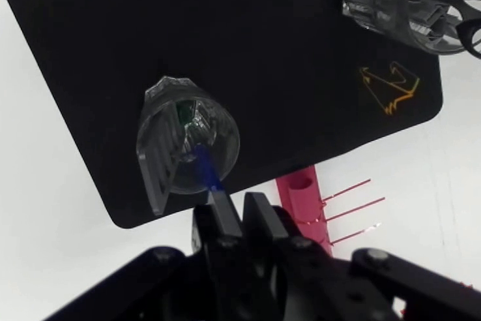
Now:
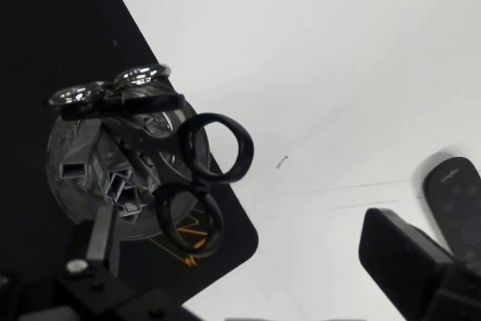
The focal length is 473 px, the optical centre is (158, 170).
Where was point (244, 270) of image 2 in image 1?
[422, 129]
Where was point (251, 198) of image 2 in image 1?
[451, 75]
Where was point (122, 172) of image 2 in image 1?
[443, 6]
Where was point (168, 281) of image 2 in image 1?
[366, 122]
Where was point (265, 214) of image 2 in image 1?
[454, 88]
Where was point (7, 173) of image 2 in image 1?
[286, 5]
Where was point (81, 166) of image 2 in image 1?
out of view
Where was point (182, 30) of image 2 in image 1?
out of view
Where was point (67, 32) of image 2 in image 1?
out of view
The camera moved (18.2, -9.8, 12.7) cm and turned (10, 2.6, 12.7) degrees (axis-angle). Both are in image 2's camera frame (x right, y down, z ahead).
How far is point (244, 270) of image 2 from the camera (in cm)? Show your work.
Match in image 1: (422, 129)
Lens distortion: small
Corrected for the turn = (422, 129) rotated by (-10, -2.6, -12.7) degrees = (386, 158)
Disparity in x = 386 - 244 = 142 px
Pixels from centre = 386 - 158 = 228 px
Depth = (focal length · move right - pixels from centre · move ahead) / disparity = (473 · 18.2 - 228 · 12.7) / 142 = (8608.6 - 2895.6) / 142 = 5713 / 142 = 40.2 cm
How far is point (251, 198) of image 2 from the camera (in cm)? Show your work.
Match in image 1: (451, 75)
Lens distortion: small
Corrected for the turn = (451, 75) rotated by (-10, -2.6, -12.7) degrees = (397, 103)
Disparity in x = 397 - 251 = 146 px
Pixels from centre = 397 - 158 = 239 px
Depth = (focal length · move right - pixels from centre · move ahead) / disparity = (473 · 18.2 - 239 · 12.7) / 146 = (8608.6 - 3035.3) / 146 = 5573.3 / 146 = 38.2 cm
